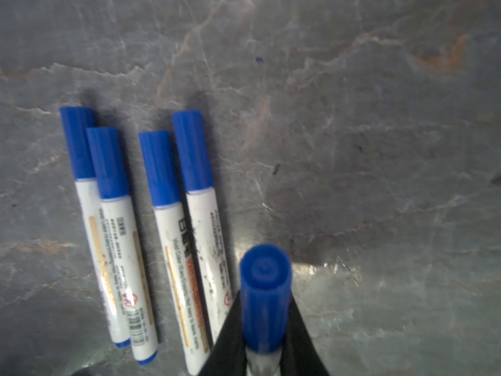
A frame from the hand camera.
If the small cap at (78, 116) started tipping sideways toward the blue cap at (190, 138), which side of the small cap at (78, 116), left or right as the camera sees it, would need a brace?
right
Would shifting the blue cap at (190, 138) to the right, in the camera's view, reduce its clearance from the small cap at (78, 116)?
no
